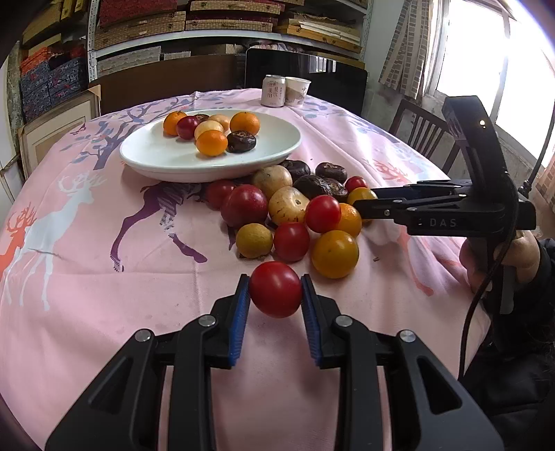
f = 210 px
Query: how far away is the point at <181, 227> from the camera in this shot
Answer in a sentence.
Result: From where the picture was taken, the point at <181, 227> is about 0.185 metres away.
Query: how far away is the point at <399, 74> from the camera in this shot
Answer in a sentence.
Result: From where the picture was taken, the point at <399, 74> is about 1.008 metres away.
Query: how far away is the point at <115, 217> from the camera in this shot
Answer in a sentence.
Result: From where the picture was taken, the point at <115, 217> is about 0.181 metres away.
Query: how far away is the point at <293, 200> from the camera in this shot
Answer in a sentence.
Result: From where the picture was taken, the point at <293, 200> is about 0.182 metres away.
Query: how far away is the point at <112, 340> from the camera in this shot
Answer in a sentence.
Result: From where the picture was taken, the point at <112, 340> is about 0.099 metres away.
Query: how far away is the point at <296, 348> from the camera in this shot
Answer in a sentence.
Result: From where the picture was taken, the point at <296, 348> is about 0.122 metres away.
